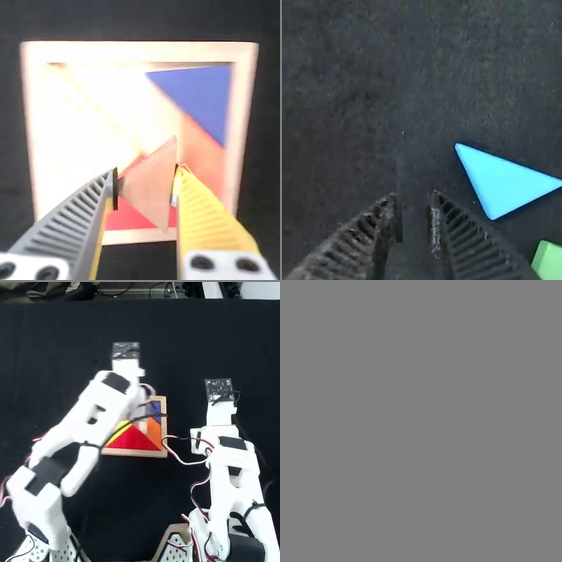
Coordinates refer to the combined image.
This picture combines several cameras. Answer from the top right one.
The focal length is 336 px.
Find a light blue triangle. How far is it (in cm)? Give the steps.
Pixel: (507, 180)
Edge pixels: (489, 219), (511, 161)
Size in pixels = sqrt((511 - 489)^2 + (219 - 161)^2) = 62 px
True size ≈ 2.5 cm
Depth = focal length * true size / size in pixels = 336 * 2.5 / 62 = 13.5 cm
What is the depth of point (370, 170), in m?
0.142
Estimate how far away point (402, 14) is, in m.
0.140
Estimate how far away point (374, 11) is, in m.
0.139
